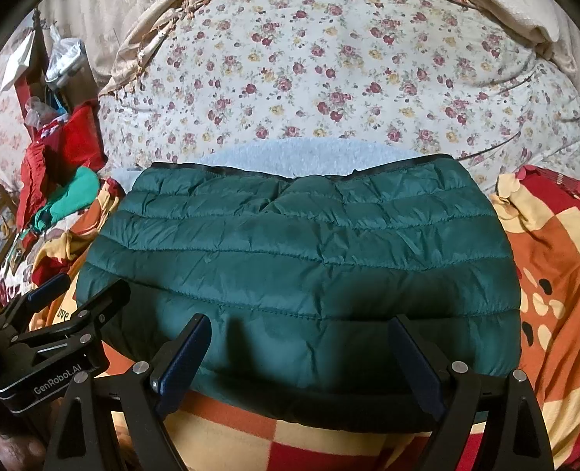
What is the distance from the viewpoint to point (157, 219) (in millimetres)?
234

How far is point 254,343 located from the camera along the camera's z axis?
125 mm

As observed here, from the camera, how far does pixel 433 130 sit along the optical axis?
362mm

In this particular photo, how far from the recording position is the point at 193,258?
171mm

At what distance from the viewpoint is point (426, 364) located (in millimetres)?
66

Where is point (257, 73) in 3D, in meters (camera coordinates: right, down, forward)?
(-0.071, -0.349, 0.426)

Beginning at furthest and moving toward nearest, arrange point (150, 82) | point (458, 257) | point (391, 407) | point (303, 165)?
point (150, 82)
point (303, 165)
point (458, 257)
point (391, 407)

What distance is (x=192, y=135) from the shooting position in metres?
0.504

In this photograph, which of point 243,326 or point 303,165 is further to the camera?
point 303,165

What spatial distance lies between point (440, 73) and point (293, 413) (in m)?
0.588

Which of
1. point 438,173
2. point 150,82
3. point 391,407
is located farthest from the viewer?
point 150,82

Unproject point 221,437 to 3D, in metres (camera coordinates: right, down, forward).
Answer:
(-0.061, 0.171, 0.145)

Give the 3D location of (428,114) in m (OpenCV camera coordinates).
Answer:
(0.261, -0.238, 0.362)

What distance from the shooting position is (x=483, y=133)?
0.325 m

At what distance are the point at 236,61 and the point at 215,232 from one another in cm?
45.7

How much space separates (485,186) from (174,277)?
530mm

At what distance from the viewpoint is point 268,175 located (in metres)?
0.279

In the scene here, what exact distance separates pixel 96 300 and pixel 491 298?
9.90 inches

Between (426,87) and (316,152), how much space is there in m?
0.282

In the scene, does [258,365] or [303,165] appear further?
[303,165]

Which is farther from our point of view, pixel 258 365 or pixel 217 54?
pixel 217 54

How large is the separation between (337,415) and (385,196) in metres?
0.191

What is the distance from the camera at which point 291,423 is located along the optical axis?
0.147 meters
